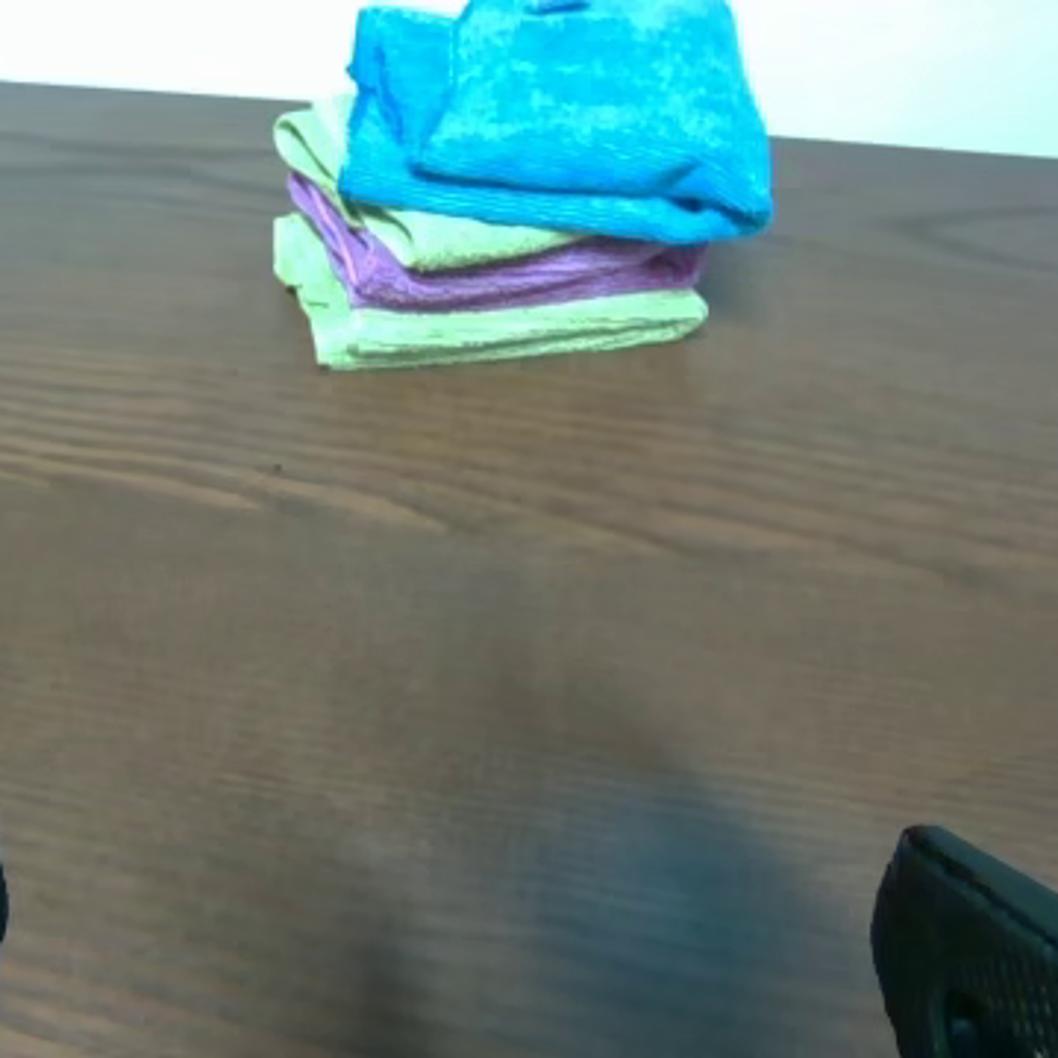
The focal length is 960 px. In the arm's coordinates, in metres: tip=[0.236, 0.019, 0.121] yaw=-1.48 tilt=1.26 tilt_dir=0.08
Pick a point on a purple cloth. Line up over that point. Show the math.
Purple cloth: pixel (598, 265)
Where the gripper would land: below the image
Gap right in the image ≈ 0.065 m
Gap up in the image ≈ 0.283 m
Image right, in the arm's axes = (cos(yaw), sin(yaw)) = (cos(-1.48), sin(-1.48)) = (0.091, -0.996)
Image up, in the arm's axes = (-sin(yaw), cos(yaw)) = (0.996, 0.091)
Move = gap right * image right + gap up * image up = 0.065 * (0.091, -0.996) + 0.283 * (0.996, 0.091) = (0.288, -0.039) m
Target = tip + move = (0.236, 0.019) + (0.288, -0.039) = (0.524, -0.020) m
Length of the move = sqrt(0.288^2 + (-0.039)^2) = 0.291 m
Lined up before the move (within 0.02 m)? 0.291 >= 0.02, so no
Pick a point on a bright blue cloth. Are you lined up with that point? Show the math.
Bright blue cloth: pixel (553, 116)
Where the gripper would land: below the image
Gap right in the image ≈ 0.042 m
Gap up in the image ≈ 0.289 m
Image right, in the arm's axes = (cos(yaw), sin(yaw)) = (cos(-1.48), sin(-1.48)) = (0.091, -0.996)
Image up, in the arm's axes = (-sin(yaw), cos(yaw)) = (0.996, 0.091)
Move = gap right * image right + gap up * image up = 0.042 * (0.091, -0.996) + 0.289 * (0.996, 0.091) = (0.292, -0.016) m
Target = tip + move = (0.236, 0.019) + (0.292, -0.016) = (0.528, 0.003) m
Length of the move = sqrt(0.292^2 + (-0.016)^2) = 0.292 m
Lined up (within 0.02 m)? 0.292 >= 0.02, so no
